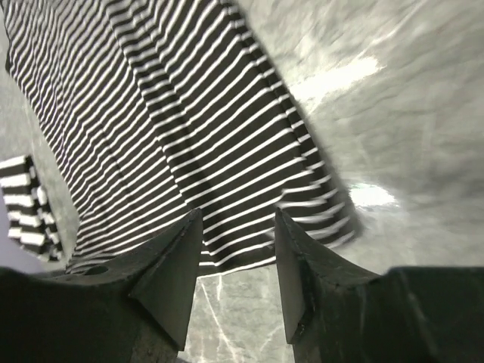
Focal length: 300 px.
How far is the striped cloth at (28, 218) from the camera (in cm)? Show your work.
True span ≈ 21.6 cm
Edge pixels: (12, 158), (40, 259)
Span in the image = √((40 - 12)² + (259 - 158)²) = 105 px
Distance = focal length · true span / span in the image = 300 · 21.6 / 105 = 61.7 cm
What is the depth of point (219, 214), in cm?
25.3
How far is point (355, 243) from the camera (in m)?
0.190
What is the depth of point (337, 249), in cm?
19.9
